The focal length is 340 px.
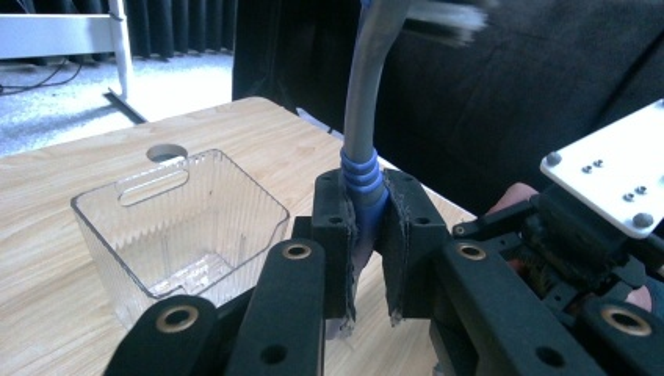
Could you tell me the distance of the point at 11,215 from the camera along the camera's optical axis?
0.32m

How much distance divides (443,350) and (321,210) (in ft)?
0.14

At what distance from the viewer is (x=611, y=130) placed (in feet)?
0.58

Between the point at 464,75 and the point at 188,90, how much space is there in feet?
4.68

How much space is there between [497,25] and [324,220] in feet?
4.04

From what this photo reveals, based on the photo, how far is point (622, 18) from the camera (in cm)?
89.4

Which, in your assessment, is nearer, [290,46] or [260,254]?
[260,254]

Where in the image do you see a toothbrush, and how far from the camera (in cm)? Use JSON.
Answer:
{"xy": [362, 133], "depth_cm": 8.5}

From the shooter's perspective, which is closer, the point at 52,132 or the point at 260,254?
the point at 260,254

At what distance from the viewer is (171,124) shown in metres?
0.51

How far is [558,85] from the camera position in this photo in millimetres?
1014

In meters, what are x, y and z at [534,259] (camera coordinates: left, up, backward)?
(-0.124, -0.043, -0.206)

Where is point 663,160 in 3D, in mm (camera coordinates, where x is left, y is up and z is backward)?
(-162, 14, -165)

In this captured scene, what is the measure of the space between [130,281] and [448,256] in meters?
0.18

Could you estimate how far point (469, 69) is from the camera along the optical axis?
114.9cm

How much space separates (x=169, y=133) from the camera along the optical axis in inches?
19.20

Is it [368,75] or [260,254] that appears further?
[260,254]

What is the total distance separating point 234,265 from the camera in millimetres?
325
